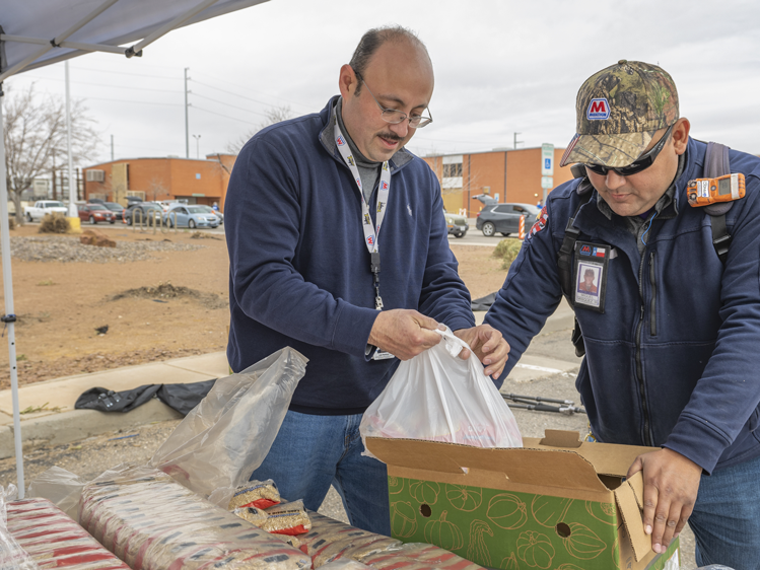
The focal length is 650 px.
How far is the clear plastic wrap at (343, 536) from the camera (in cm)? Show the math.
Endpoints: (308, 514), (401, 545)
Real size ≈ 21.6 cm
Size in the image = √((401 − 308)² + (545 − 514)²) = 98 px
Depth = focal length × real size ÷ size in the image = 650 × 21.6 ÷ 98 = 143.3 cm
